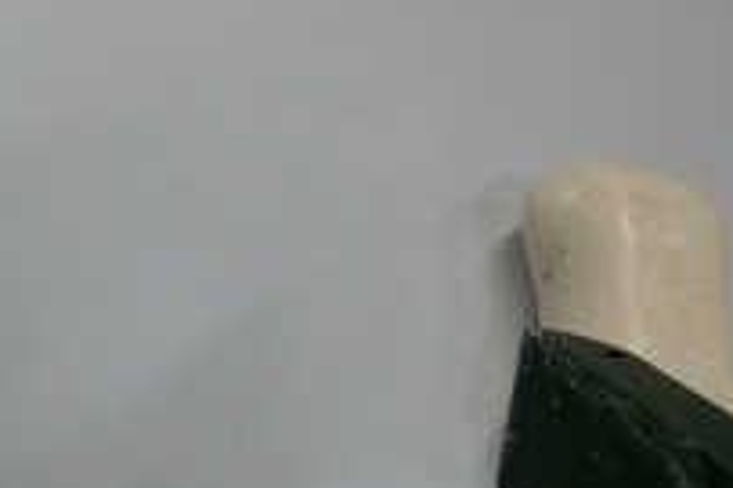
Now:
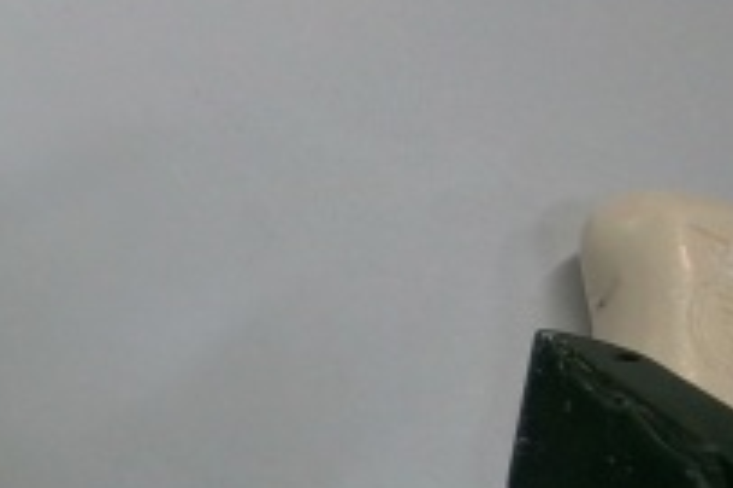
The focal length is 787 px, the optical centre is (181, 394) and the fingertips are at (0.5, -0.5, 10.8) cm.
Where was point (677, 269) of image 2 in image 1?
[620, 237]
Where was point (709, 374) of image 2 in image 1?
[659, 339]
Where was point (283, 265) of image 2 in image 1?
[225, 244]
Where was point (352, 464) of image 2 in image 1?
[305, 446]
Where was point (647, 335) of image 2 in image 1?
[595, 304]
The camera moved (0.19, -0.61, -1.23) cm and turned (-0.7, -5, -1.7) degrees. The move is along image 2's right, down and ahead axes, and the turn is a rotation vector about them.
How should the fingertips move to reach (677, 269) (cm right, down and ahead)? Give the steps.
Same point in image 1: (620, 237)
Lens distortion: small
Corrected for the turn = (620, 237) rotated by (0.7, 5, 1.7) degrees = (721, 233)
Shift in x = 721 − 677 = 44 px
Pixels from centre = 721 − 181 = 540 px
Depth = (focal length × move right − pixels from centre × move ahead) ÷ shift = (787 × 0.19 − 540 × (-1.23)) ÷ 44 = (149.53 − (-664.2)) ÷ 44 = 813.73 ÷ 44 = 18.5 cm
Right of the camera ≈ 11.8 cm
Down from the camera ≈ -3.0 cm
From the fingertips = (right, down, depth) − fingertips = (11.8, -3.0, 18.5) − (0.5, -0.5, 10.8) = (11.3, -2.5, 7.7) cm
If I closed now, would that point be between the fingertips? no
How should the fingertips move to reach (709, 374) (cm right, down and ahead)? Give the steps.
Same point in image 1: (659, 339)
Lens distortion: small
Corrected for the turn = (659, 339) rotated by (0.7, 5, 1.7) degrees = (761, 342)
Shift in x = 761 − 709 = 52 px
Pixels from centre = 761 − 181 = 580 px
Depth = (focal length × move right − pixels from centre × move ahead) ÷ shift = (787 × 0.19 − 580 × (-1.23)) ÷ 52 = (149.53 − (-713.4)) ÷ 52 = 862.93 ÷ 52 = 16.6 cm
Right of the camera ≈ 11.3 cm
Down from the camera ≈ -0.4 cm
From the fingertips = (right, down, depth) − fingertips = (11.3, -0.4, 16.6) − (0.5, -0.5, 10.8) = (10.8, 0.1, 5.8) cm
If I closed now, would that point be between the fingertips? no
